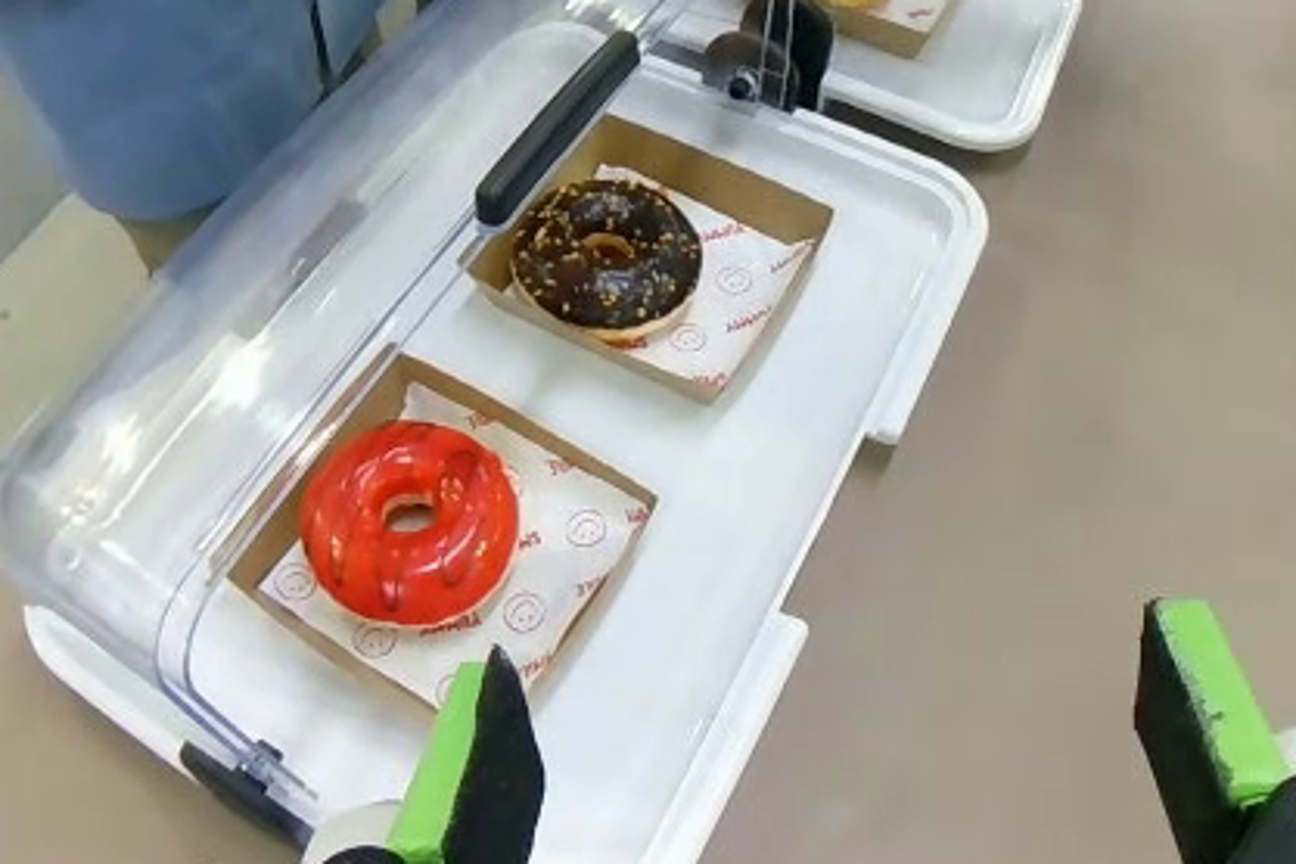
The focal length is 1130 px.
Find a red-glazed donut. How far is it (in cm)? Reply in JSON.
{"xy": [418, 579], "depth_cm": 42.5}
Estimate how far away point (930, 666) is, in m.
0.470
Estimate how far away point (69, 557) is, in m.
0.282
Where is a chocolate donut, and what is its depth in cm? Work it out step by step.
Position in the image: (604, 253)
Edges: (514, 261), (700, 261)
Size in pixels = 700 - 514 = 186 px
Real size ≈ 9.0 cm
Distance from the camera = focal length × real size / size in pixels = 1130 × 9.0 / 186 = 54.7 cm
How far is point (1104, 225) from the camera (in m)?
0.636
